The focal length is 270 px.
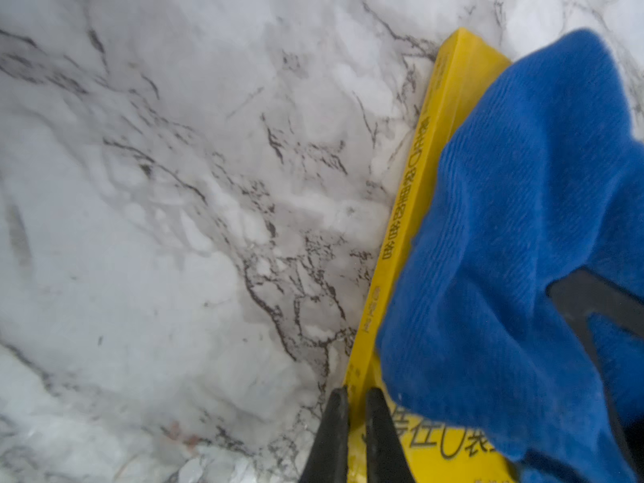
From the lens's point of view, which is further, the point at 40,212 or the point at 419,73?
the point at 419,73

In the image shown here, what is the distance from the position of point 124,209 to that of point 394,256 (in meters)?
0.086

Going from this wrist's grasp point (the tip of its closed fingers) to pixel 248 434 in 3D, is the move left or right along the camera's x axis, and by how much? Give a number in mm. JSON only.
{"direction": "left", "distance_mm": 35}

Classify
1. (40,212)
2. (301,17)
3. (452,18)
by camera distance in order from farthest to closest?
(452,18), (301,17), (40,212)

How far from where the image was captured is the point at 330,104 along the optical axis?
10.4 centimetres

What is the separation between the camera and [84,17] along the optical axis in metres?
0.084

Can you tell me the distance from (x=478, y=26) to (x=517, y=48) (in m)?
0.028

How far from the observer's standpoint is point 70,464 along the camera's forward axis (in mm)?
82

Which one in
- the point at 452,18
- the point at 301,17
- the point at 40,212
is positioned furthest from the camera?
the point at 452,18

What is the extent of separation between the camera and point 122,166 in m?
0.086

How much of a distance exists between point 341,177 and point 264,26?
5.5 centimetres

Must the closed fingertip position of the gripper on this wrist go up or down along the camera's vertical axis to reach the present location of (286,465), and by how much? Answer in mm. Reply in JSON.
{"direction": "down", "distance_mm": 24}

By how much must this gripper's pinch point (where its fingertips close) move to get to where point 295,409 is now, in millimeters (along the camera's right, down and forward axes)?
(-19, 6, 5)

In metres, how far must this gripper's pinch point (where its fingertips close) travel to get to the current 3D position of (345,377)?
0.008

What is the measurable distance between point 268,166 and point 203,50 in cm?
3.9

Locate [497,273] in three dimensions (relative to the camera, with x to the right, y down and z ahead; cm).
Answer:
(5.8, 1.0, 8.4)

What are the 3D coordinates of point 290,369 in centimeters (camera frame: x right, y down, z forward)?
(-1.1, 4.3, 9.9)

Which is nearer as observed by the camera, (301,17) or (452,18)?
(301,17)

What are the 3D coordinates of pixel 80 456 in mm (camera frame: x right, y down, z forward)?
(-68, 57, 83)

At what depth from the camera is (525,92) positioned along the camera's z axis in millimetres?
85

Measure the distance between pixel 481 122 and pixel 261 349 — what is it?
10.5 cm

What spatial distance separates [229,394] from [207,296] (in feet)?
0.104

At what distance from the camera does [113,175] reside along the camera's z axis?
0.282 ft

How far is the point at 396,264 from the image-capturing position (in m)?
0.096

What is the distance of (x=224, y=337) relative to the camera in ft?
0.306

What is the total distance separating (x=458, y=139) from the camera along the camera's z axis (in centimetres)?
9.0
